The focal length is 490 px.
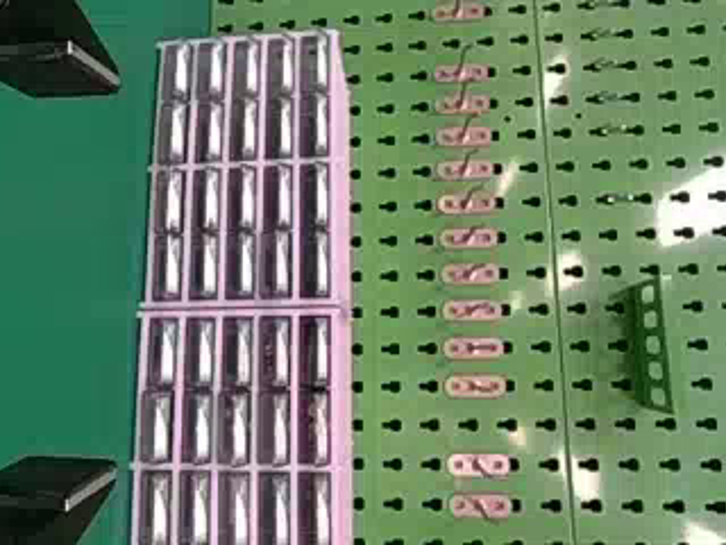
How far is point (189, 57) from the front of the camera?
58.0cm

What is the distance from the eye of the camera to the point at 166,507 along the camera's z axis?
49.8 centimetres

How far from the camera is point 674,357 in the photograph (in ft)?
1.846

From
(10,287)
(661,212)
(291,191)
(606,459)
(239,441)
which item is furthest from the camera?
(661,212)

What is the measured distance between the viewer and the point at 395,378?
65.5 centimetres

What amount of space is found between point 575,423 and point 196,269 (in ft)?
1.664

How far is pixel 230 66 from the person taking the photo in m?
0.576

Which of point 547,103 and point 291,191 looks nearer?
point 291,191

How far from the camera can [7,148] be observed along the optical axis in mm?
362

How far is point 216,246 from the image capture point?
545 millimetres

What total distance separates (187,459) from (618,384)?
0.542 metres

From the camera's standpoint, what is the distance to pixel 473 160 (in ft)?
2.290

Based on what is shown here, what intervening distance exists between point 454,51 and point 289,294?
458 millimetres

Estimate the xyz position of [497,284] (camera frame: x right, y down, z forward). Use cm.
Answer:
(18.2, 1.7, 66.6)

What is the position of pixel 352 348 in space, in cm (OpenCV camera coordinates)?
(-1.4, 10.4, 66.7)

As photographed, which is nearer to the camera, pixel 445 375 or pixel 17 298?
pixel 17 298

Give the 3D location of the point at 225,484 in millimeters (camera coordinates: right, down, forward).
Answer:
(-143, 221, 503)

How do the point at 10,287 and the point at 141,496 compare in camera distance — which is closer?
the point at 10,287

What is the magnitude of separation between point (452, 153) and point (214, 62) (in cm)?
33.7

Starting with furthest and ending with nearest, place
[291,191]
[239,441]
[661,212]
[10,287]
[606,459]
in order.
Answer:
[661,212] → [606,459] → [291,191] → [239,441] → [10,287]

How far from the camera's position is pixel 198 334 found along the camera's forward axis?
53.1 cm

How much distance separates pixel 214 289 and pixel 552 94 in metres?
0.541

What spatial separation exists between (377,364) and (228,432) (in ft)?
0.733
